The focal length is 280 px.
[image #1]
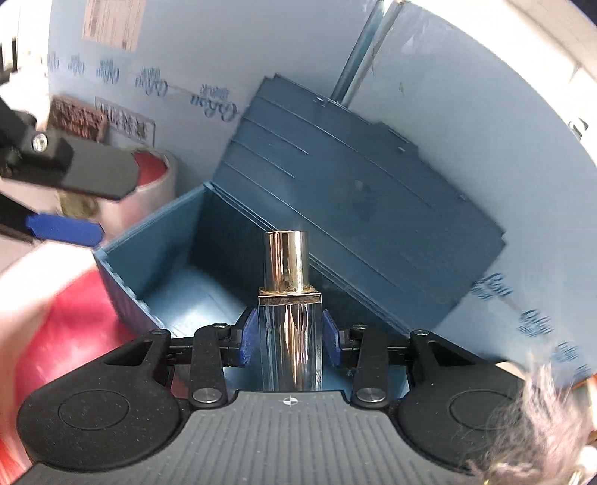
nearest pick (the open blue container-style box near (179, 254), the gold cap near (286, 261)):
the gold cap
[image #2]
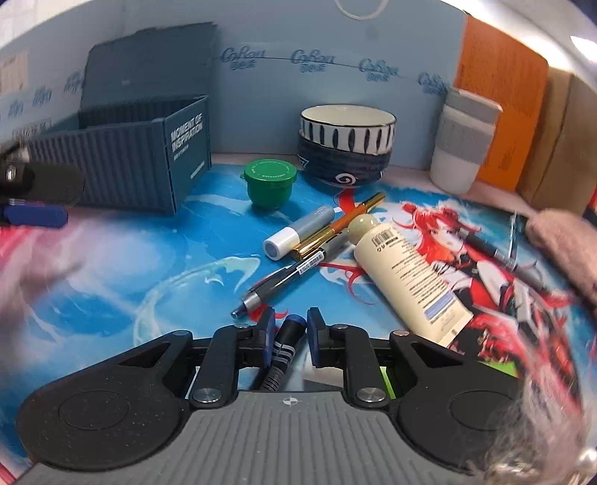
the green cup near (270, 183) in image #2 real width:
4.2 centimetres
